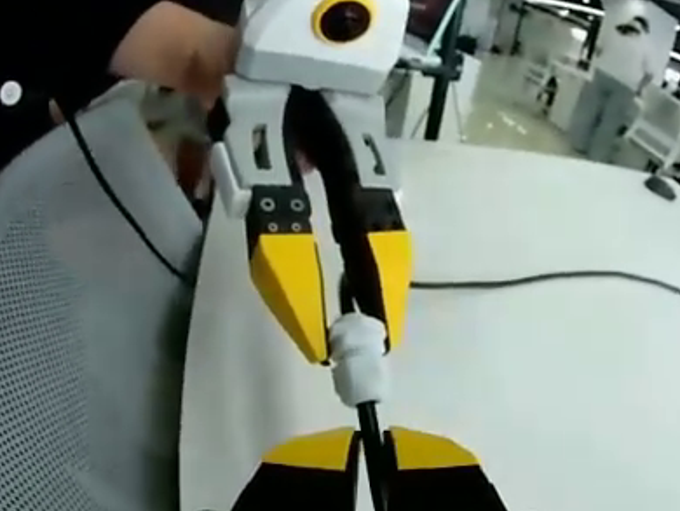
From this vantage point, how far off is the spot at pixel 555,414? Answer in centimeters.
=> 23.6
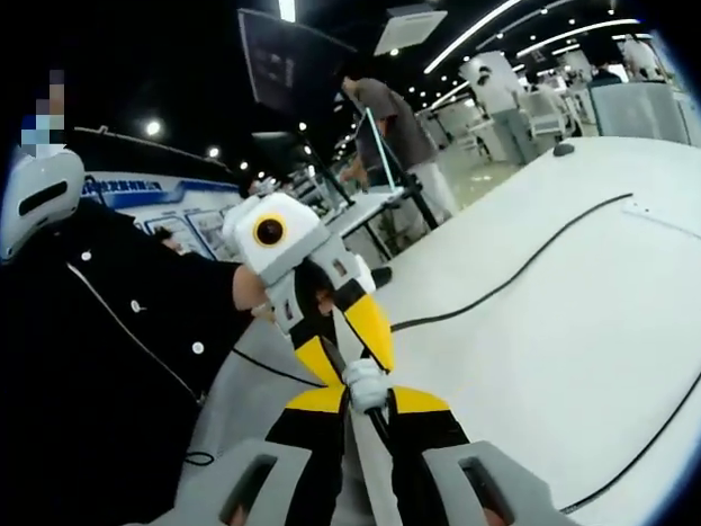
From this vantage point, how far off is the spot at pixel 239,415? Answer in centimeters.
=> 21.4
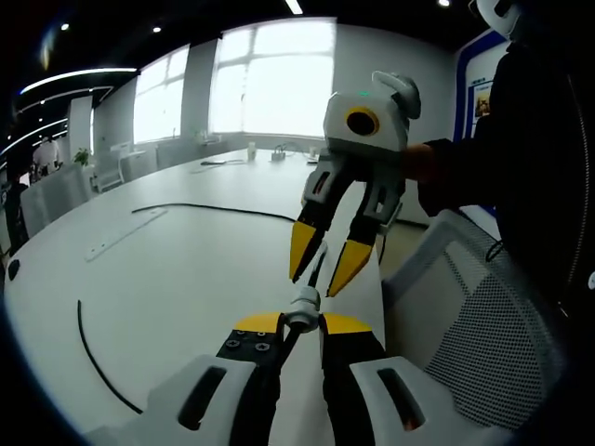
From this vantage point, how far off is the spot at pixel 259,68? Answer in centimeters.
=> 203.2
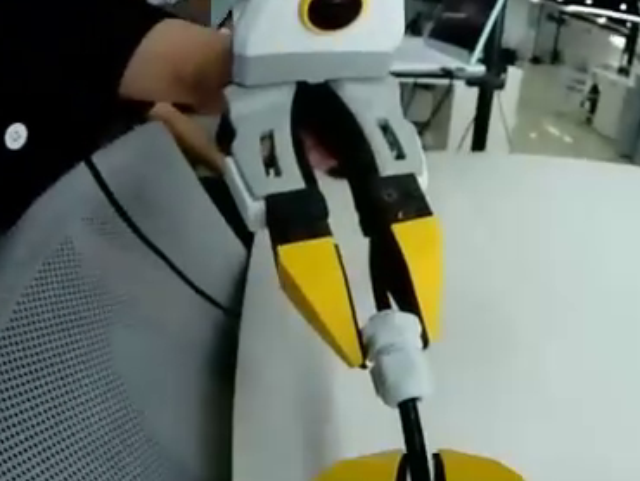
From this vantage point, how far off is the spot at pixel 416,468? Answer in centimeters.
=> 9.5
